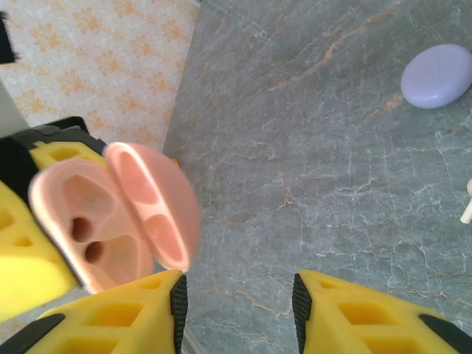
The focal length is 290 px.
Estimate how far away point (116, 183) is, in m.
0.098
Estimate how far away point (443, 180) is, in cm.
21.7
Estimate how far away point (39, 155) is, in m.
0.122
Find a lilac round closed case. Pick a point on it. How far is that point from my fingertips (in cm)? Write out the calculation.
Where the fingertips would meet: at (240, 283), depth ≈ 9.3 cm
Lilac round closed case: at (436, 75), depth ≈ 21.7 cm
Forward = object depth - fingertip depth = 21.7 - 9.3 = 12.4 cm
Right of the fingertips ≈ 15.0 cm
Down from the fingertips ≈ -11.0 cm
Total distance = sqrt(forward^2 + right^2 + down^2) = sqrt(12.4^2 + 15.0^2 + (-11.0)^2) = 22.4 cm
